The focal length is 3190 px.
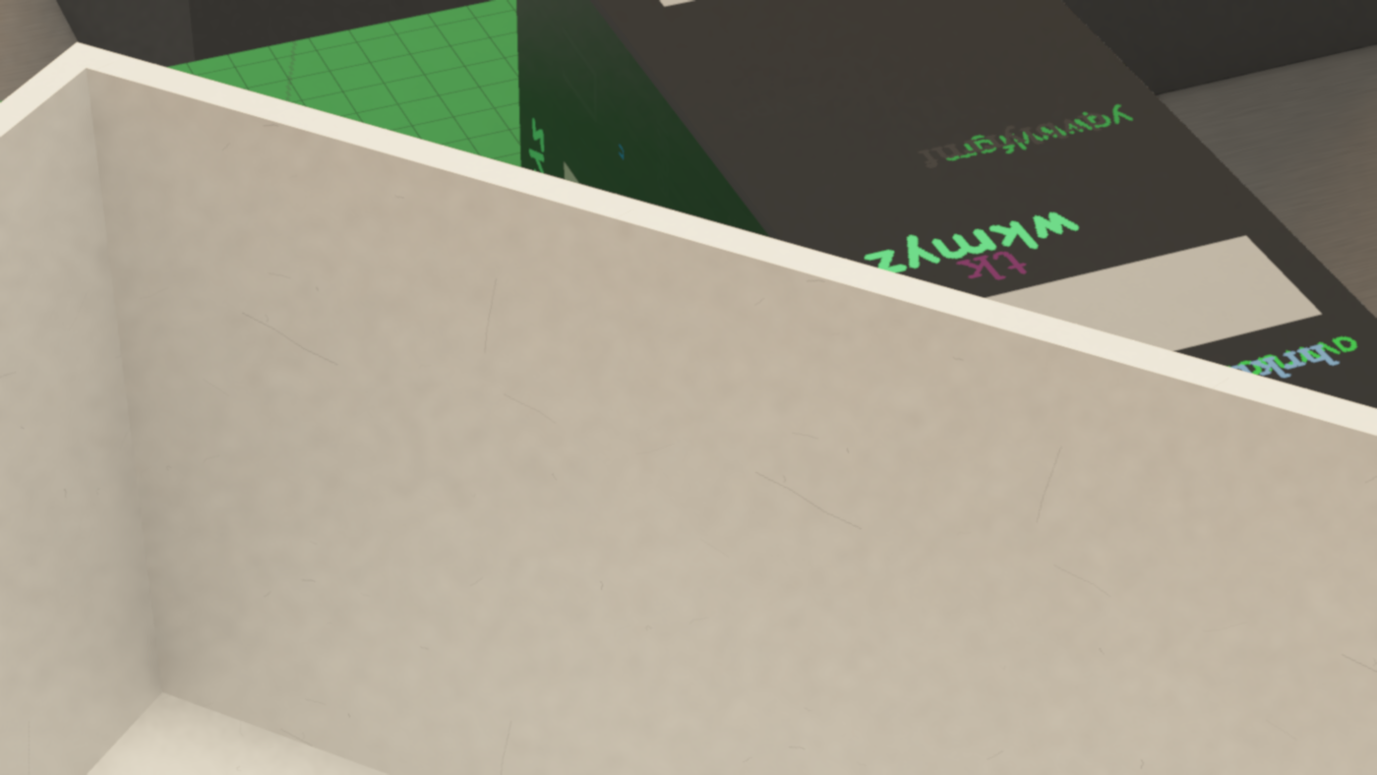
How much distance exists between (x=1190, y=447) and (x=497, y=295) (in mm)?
98

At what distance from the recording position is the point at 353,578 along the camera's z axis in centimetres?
47.6

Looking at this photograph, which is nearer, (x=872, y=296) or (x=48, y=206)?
(x=872, y=296)

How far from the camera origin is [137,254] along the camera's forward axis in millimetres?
458

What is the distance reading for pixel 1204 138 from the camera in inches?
76.27

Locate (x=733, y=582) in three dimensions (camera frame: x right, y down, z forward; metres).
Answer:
(0.006, 0.027, 0.440)

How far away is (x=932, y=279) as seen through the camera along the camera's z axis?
1.603 ft

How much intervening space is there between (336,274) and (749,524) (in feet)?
0.221

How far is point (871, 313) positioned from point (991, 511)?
3.1 centimetres

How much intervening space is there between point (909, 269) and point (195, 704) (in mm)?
134

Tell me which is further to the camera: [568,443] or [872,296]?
[568,443]

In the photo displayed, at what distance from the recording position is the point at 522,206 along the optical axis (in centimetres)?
42.0

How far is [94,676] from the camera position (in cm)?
49.1

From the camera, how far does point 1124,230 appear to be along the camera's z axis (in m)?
0.500

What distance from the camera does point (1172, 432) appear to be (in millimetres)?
392

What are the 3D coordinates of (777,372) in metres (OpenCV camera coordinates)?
(0.012, -0.002, 0.415)

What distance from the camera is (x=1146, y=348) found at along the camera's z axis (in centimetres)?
39.2

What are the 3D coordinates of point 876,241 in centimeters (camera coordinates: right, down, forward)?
(2.9, -2.3, 49.7)

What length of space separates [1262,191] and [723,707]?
1.484m

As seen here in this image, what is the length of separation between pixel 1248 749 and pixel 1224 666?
1.4 centimetres

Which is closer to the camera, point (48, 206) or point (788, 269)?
point (788, 269)
